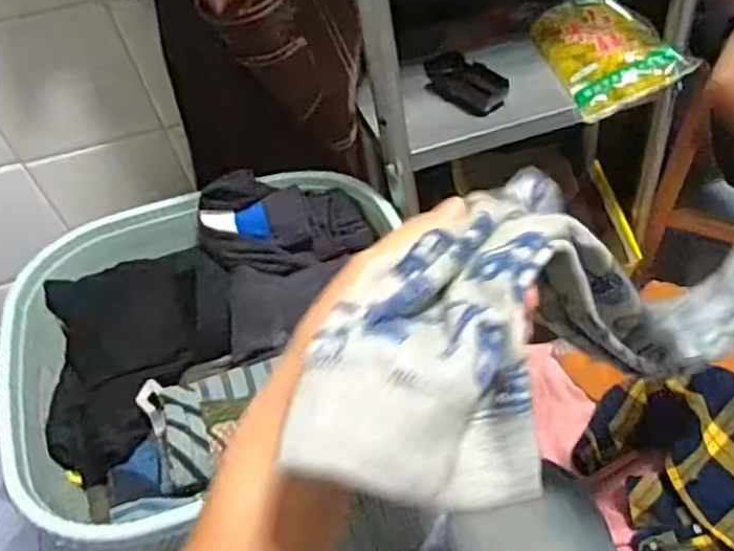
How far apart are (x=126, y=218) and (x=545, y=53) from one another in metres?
0.531

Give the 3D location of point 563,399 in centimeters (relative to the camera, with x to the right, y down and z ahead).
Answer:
(27.5, 17.3, 89.7)

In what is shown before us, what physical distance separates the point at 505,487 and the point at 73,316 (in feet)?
2.173

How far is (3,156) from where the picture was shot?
859 mm

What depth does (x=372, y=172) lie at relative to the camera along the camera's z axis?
0.856m

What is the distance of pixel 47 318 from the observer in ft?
2.686

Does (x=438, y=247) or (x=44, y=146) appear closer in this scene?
(x=438, y=247)

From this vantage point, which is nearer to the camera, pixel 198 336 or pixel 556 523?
pixel 556 523

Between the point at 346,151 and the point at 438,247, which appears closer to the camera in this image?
the point at 438,247

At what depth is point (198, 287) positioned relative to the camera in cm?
80.9

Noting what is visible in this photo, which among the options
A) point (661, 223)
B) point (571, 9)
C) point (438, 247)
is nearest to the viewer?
point (438, 247)

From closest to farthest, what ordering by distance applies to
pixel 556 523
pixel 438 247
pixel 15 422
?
pixel 438 247 < pixel 556 523 < pixel 15 422

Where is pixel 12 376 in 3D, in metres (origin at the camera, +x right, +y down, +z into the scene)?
(-0.321, 0.100, 0.716)

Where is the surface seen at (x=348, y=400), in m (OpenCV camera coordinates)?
(-0.005, 0.045, 0.242)

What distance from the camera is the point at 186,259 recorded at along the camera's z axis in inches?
32.72

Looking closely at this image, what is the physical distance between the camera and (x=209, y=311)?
2.664 feet

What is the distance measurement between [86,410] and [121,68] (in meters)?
0.362

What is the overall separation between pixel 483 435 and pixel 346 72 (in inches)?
21.67

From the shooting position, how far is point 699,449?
2.574 feet

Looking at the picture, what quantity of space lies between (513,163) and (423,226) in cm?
76.2

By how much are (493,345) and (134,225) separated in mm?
642

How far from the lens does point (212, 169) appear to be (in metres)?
0.853

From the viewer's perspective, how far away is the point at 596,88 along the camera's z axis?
2.555ft
